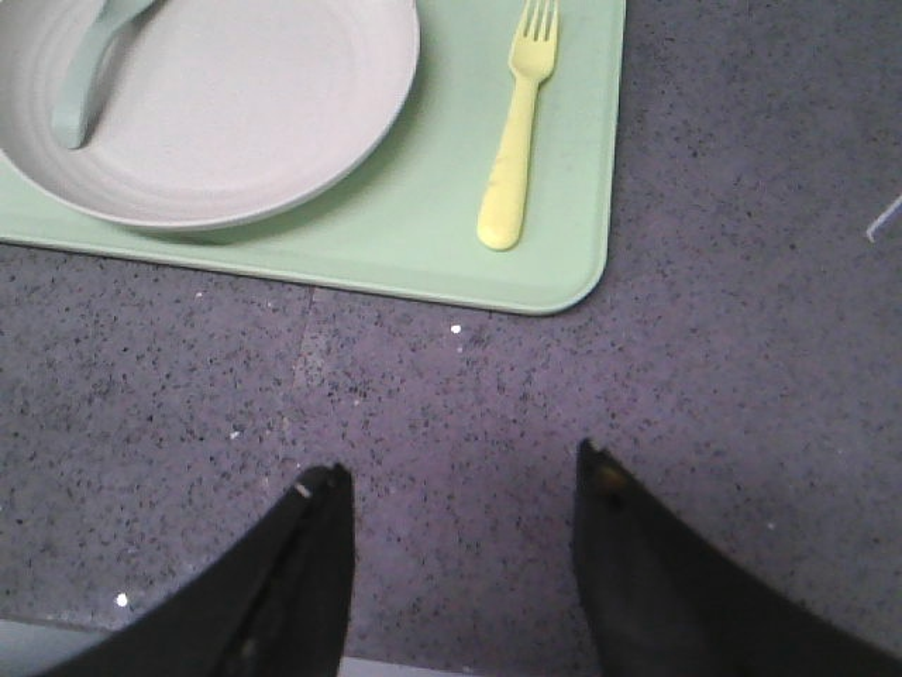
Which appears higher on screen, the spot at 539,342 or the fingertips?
The spot at 539,342
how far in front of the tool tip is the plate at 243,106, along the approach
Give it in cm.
Around 29.8 centimeters
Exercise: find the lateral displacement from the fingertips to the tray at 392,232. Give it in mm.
Left 32 millimeters
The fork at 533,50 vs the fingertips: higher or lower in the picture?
Higher
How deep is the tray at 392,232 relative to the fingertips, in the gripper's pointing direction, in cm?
Around 24.8 centimeters
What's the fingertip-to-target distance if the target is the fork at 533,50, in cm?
Around 33.7 centimeters
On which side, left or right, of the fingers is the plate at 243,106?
Left
